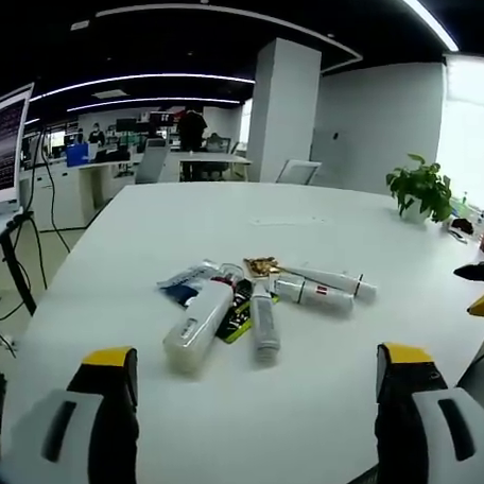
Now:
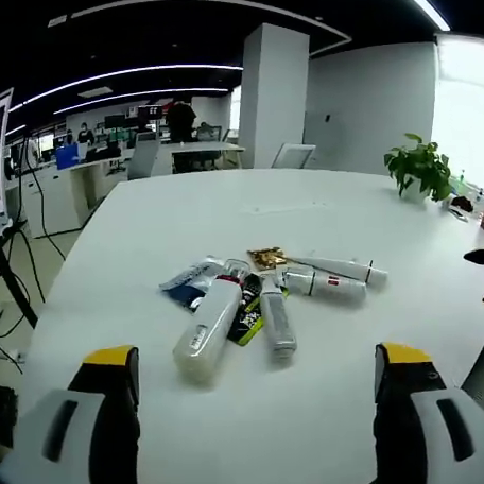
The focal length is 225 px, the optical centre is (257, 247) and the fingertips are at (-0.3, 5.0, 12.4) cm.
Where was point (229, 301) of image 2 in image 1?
[220, 301]
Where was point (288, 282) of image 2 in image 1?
[278, 290]
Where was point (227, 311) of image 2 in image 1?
[218, 310]
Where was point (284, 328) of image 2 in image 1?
[270, 329]
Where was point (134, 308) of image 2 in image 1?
[131, 302]
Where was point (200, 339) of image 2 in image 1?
[189, 331]
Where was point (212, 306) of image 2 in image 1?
[204, 304]
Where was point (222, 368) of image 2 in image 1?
[208, 362]
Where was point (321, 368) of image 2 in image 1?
[303, 370]
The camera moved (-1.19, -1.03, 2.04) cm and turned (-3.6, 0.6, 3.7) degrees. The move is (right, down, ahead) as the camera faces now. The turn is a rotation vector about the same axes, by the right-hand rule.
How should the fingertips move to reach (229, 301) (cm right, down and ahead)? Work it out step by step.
In image 1: (220, 301)
Lens distortion: small
With the camera's turn undone = (220, 301) rotated by (3.6, -0.6, -3.7) degrees = (221, 289)
Disparity in y = 289 - 301 = -12 px
Pixels from centre = 289 - 247 = 42 px
Depth = (focal length · move down - pixels from centre · move ahead) / disparity = (225 · (-1.03) - 42 · 2.04) / (-12) = (-231.75 - 85.68) / (-12) = -317.43 / (-12) = 26.5 cm
Right of the camera ≈ -3.4 cm
Down from the camera ≈ 6.6 cm
From the fingertips = (right, down, depth) - fingertips = (-3.4, 6.6, 26.5) - (-0.3, 5.0, 12.4) = (-3.1, 1.6, 14.1) cm
Between the fingers? no
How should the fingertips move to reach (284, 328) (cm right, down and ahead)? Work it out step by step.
In image 1: (270, 329)
Lens distortion: small
With the camera's turn undone = (270, 329) rotated by (3.6, -0.6, -3.7) degrees = (272, 312)
Disparity in y = 312 - 328 = -16 px
Pixels from centre = 312 - 247 = 65 px
Depth = (focal length · move down - pixels from centre · move ahead) / disparity = (225 · (-1.03) - 65 · 2.04) / (-16) = (-231.75 - 132.6) / (-16) = -364.35 / (-16) = 22.8 cm
Right of the camera ≈ 2.9 cm
Down from the camera ≈ 8.7 cm
From the fingertips = (right, down, depth) - fingertips = (2.9, 8.7, 22.8) - (-0.3, 5.0, 12.4) = (3.2, 3.7, 10.4) cm
Between the fingers? no
